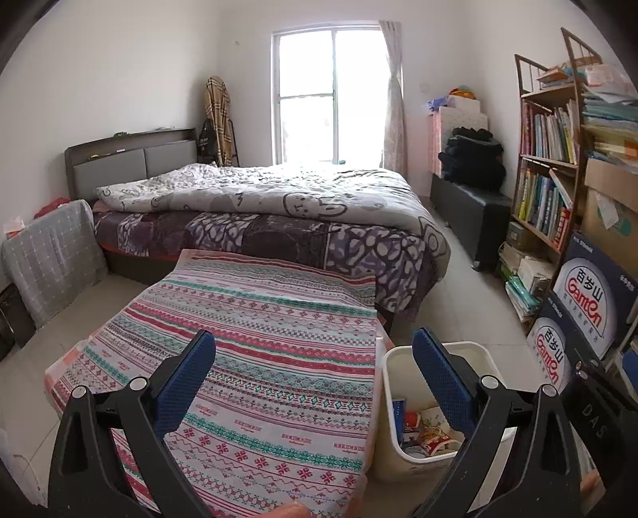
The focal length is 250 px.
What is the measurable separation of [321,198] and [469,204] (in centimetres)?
96.5

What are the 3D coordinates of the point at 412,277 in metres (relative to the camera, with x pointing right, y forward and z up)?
(0.260, 0.615, -0.035)

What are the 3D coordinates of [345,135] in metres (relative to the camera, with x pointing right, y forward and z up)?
(0.342, 2.392, 1.393)

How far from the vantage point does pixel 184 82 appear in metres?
1.81

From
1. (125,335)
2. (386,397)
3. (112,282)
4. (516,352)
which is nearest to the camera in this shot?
(386,397)

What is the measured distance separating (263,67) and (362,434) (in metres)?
3.18

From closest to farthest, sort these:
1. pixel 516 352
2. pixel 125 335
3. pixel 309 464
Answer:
pixel 309 464
pixel 125 335
pixel 516 352

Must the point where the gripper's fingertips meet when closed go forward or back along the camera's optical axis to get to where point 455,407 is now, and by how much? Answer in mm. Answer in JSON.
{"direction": "back", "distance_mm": 64}

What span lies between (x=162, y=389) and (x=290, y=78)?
10.000ft

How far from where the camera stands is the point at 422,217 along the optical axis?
0.69 meters

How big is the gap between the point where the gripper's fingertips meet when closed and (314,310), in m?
0.37

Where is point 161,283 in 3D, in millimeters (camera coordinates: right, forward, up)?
(-420, 581, -55)

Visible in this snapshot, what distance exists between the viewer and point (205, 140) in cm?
219.6

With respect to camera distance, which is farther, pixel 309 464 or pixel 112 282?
pixel 112 282

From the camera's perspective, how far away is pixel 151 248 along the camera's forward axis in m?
0.87

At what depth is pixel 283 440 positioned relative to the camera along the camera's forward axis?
26.1 centimetres

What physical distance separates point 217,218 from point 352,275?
20.27 inches

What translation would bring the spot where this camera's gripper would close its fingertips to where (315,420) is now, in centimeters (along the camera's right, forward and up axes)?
(0.2, 15.8, -18.1)

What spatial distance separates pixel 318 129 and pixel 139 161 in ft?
6.12

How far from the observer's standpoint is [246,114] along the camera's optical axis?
2.44m

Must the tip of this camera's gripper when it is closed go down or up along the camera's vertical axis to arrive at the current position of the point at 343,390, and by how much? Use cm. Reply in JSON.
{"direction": "down", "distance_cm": 15.5}

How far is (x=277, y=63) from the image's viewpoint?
2.10 meters

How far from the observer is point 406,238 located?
63.9cm

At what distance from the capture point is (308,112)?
2.37 m

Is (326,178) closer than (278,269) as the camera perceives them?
No

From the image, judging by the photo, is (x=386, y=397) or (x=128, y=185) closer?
(x=386, y=397)

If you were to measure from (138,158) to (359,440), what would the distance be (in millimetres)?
2276
